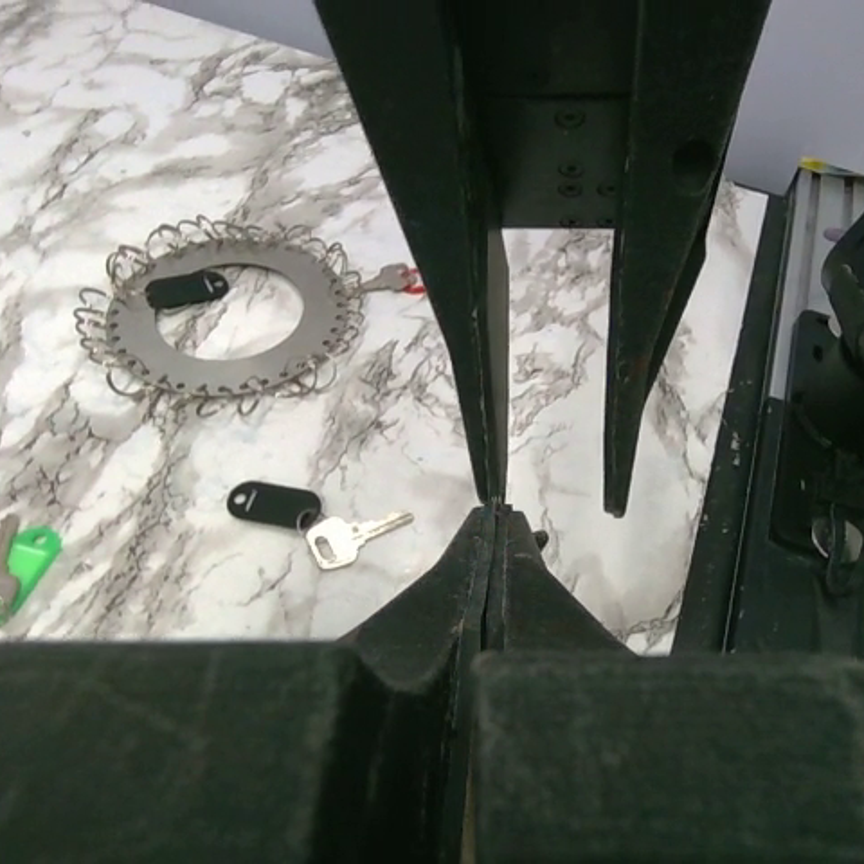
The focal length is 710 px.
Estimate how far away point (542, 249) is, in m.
0.515
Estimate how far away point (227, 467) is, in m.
0.370
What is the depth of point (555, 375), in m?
0.442
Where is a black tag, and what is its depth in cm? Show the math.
Position in the image: (193, 288)
Endpoints: (146, 298), (227, 282)
Size in the image = √((227 − 146)² + (298 − 282)²) = 83 px
Real size ≈ 4.8 cm
Depth = focal length × real size / size in the image = 710 × 4.8 / 83 = 41.1 cm
